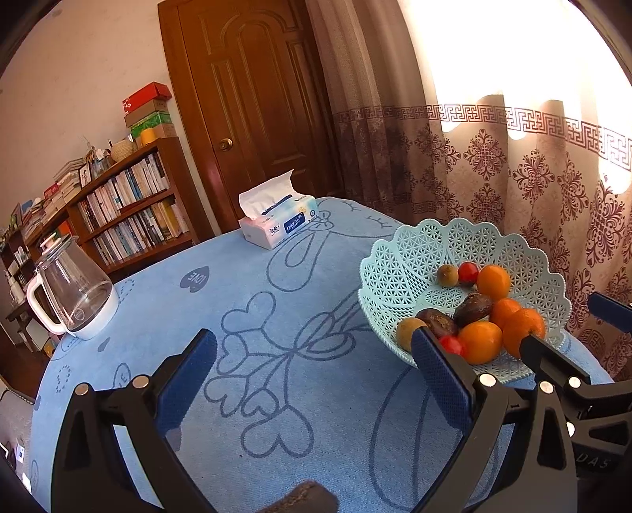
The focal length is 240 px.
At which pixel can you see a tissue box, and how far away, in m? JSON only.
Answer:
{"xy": [279, 225], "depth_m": 0.413}

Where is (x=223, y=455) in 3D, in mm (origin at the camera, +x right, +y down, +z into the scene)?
(-76, 165, 146)

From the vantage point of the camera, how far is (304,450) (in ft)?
0.474

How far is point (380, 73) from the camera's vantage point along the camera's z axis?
27.40 inches

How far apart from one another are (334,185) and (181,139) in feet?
3.054

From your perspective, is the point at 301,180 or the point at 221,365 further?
the point at 301,180

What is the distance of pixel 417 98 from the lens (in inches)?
26.93

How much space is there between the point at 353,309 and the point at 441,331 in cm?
10.6

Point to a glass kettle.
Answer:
(73, 292)

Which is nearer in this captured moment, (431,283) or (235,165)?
(431,283)

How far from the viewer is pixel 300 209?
0.437 m

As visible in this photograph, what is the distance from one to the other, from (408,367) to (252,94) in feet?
4.481

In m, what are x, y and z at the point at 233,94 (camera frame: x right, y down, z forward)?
(-0.430, -0.888, 1.026)

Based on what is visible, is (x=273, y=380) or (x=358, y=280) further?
(x=358, y=280)

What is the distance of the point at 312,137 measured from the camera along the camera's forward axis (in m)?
1.218

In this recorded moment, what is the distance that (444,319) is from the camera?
0.614 feet

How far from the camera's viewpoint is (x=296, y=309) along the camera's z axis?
28.2 cm

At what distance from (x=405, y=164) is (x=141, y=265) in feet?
5.086

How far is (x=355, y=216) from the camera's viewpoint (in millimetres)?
445

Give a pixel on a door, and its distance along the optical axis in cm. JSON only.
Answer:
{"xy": [257, 99], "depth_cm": 106.6}

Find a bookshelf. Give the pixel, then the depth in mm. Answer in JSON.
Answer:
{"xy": [126, 205], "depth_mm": 1040}
